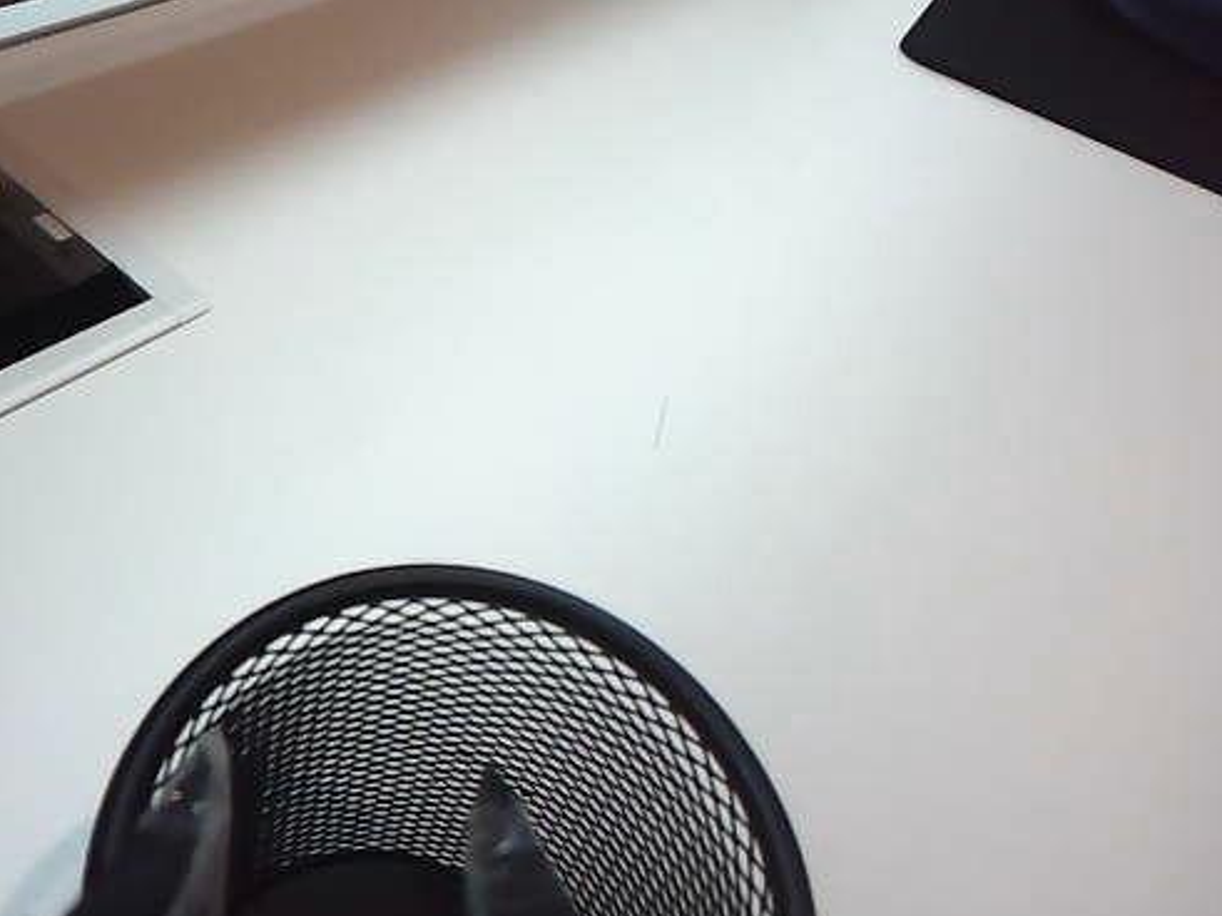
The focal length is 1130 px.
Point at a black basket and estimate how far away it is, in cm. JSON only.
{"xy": [369, 693], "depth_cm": 18.4}
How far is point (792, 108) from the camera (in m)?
0.50
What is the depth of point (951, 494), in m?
0.34
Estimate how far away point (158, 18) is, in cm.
45.9
